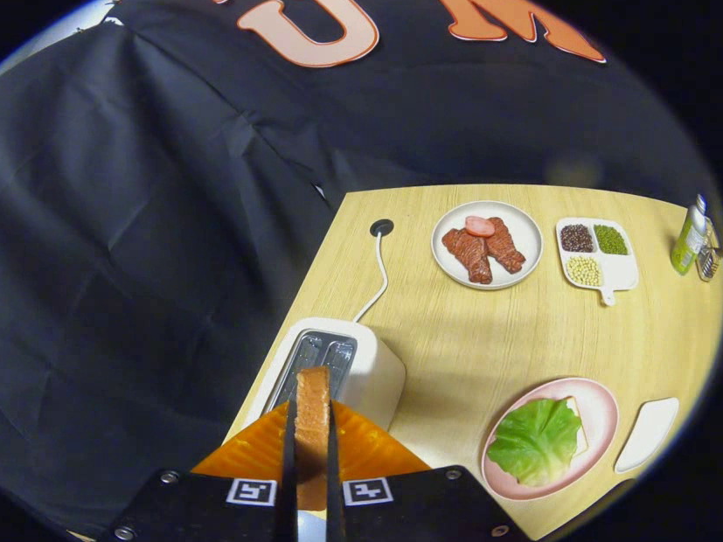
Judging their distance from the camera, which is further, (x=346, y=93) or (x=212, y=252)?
(x=212, y=252)

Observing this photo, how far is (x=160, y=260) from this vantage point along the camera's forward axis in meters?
0.64

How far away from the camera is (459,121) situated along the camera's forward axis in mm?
554

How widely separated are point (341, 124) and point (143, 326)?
2.825ft

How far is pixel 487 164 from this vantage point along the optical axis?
637mm

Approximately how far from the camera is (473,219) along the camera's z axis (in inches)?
19.69

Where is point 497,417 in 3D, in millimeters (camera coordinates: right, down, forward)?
(198, 219, 311)

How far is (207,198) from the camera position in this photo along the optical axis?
2.478 ft

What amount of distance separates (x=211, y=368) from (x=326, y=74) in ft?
3.34

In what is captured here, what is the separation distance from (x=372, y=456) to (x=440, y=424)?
32.1cm

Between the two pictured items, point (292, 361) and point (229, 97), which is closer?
point (292, 361)

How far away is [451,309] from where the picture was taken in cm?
45.0

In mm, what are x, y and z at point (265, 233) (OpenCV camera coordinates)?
(-319, -148, 921)

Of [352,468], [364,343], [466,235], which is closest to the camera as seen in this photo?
[352,468]

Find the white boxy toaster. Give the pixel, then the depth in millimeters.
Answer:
(348, 370), 275 millimeters

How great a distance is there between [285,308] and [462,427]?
2.697 ft

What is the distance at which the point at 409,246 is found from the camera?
56.7 centimetres

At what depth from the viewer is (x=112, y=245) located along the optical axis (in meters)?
0.53
